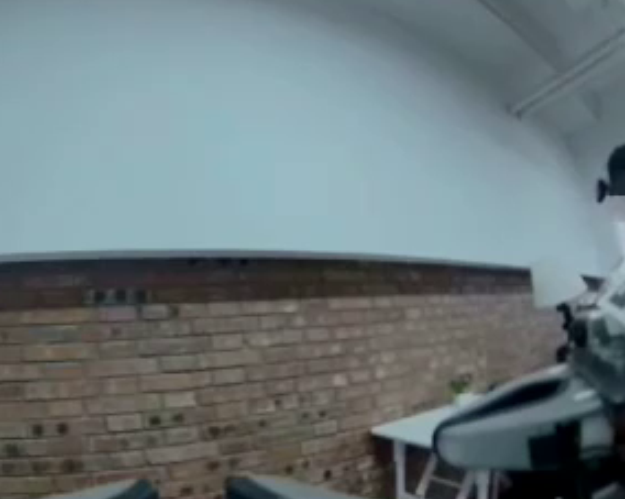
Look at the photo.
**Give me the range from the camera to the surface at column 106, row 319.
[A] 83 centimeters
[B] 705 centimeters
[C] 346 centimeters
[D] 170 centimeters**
A

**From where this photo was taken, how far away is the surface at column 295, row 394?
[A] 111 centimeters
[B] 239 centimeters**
A

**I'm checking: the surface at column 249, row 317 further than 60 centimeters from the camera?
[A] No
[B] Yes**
B

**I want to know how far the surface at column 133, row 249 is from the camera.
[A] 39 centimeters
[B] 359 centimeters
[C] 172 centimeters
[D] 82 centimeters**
D

